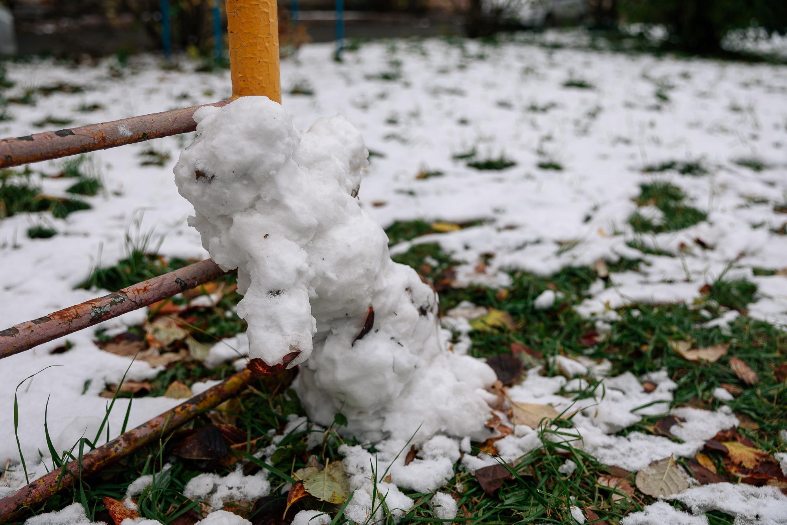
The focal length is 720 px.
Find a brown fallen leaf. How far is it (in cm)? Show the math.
Pixel: (662, 478)
Edges: (635, 481), (687, 475)
Span in the image = sqrt((687 - 635)^2 + (481 - 475)^2) = 52 px
Real span ≈ 5.8 cm
Distance from the camera = focal length * real span / span in the image = 720 * 5.8 / 52 = 80.3 cm
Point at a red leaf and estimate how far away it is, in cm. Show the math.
Pixel: (270, 369)
Edges: (248, 369), (300, 353)
Span in the image = sqrt((300 - 248)^2 + (369 - 353)^2) = 54 px
Real span ≈ 4.8 cm
Distance from the camera = focal length * real span / span in the image = 720 * 4.8 / 54 = 64.0 cm
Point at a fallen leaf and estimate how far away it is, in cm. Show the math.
Pixel: (699, 352)
Edges: (672, 348), (725, 353)
Span in the image = sqrt((725 - 672)^2 + (353 - 348)^2) = 53 px
Real span ≈ 7.4 cm
Distance from the camera = focal length * real span / span in the image = 720 * 7.4 / 53 = 100.5 cm
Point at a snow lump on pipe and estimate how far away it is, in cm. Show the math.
Pixel: (323, 274)
Edges: (207, 106), (434, 433)
Span in the image = sqrt((434 - 207)^2 + (433 - 106)^2) = 398 px
Real span ≈ 39.2 cm
Distance from the camera = focal length * real span / span in the image = 720 * 39.2 / 398 = 70.9 cm
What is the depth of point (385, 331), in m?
0.78
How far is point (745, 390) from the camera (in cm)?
92.8
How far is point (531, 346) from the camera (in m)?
1.04
